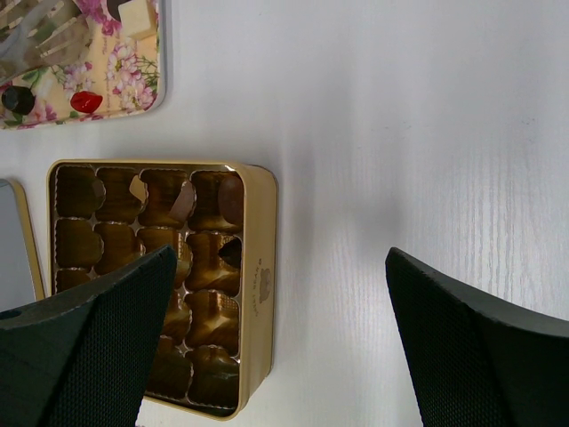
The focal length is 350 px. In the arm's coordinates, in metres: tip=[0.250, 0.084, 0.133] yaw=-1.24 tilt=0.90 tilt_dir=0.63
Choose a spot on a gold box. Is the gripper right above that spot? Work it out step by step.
Gold box: pixel (116, 209)
Spot straight below the gripper: (337, 233)
Gap right in the image ≈ -0.174 m
Gap up in the image ≈ 0.015 m
Image right, in the arm's axes = (cos(yaw), sin(yaw)) = (cos(-1.24), sin(-1.24)) = (0.325, -0.946)
Image up, in the arm's axes = (-sin(yaw), cos(yaw)) = (0.946, 0.325)
Move = gap right * image right + gap up * image up = -0.174 * (0.325, -0.946) + 0.015 * (0.946, 0.325) = (-0.042, 0.169) m
Goal = tip + move = (0.250, 0.084) + (-0.042, 0.169) = (0.208, 0.253) m
Distance to move = sqrt((-0.042)^2 + 0.169^2) = 0.174 m
Lined up (within 0.02 m)? 0.174 >= 0.02, so no
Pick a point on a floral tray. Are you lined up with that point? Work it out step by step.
Floral tray: pixel (119, 68)
Spot straight below the gripper: (337, 233)
Gap right in the image ≈ -0.198 m
Gap up in the image ≈ 0.143 m
Image right, in the arm's axes = (cos(yaw), sin(yaw)) = (cos(-1.24), sin(-1.24)) = (0.325, -0.946)
Image up, in the arm's axes = (-sin(yaw), cos(yaw)) = (0.946, 0.325)
Move = gap right * image right + gap up * image up = -0.198 * (0.325, -0.946) + 0.143 * (0.946, 0.325) = (0.071, 0.234) m
Goal = tip + move = (0.250, 0.084) + (0.071, 0.234) = (0.321, 0.318) m
Distance to move = sqrt(0.071^2 + 0.234^2) = 0.245 m
Lined up (within 0.02 m)? 0.245 >= 0.02, so no
